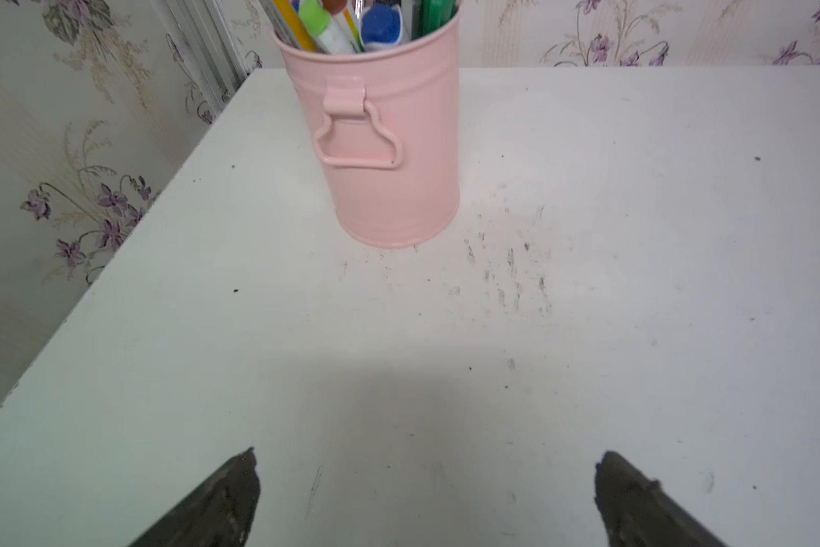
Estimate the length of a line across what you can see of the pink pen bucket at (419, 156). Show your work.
Real span ≈ 11.3 cm
Edge pixels: (369, 51), (391, 248)
Apparent span = sqrt((391 - 369)^2 + (248 - 51)^2) = 198 px
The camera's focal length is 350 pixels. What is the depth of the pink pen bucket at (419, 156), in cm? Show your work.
Distance = focal length * real span / apparent span = 350 * 11.3 / 198 = 20.0 cm
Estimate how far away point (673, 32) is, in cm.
35.0
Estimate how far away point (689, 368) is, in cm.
17.7
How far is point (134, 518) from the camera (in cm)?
15.8
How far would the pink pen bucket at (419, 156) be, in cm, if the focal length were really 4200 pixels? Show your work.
Distance = focal length * real span / apparent span = 4200 * 11.3 / 198 = 239.7 cm
